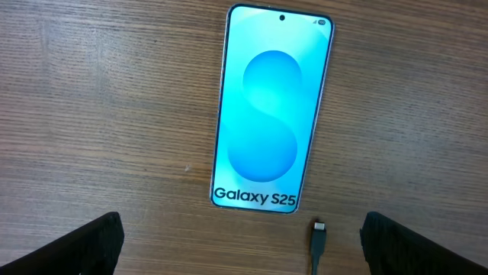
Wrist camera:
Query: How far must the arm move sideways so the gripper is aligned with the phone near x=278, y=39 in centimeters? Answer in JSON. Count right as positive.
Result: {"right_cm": 2.3}
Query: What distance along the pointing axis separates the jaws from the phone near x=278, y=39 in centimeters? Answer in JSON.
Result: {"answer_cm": 10.6}
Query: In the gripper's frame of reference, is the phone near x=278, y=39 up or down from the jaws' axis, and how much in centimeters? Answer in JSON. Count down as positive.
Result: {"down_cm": -5.9}
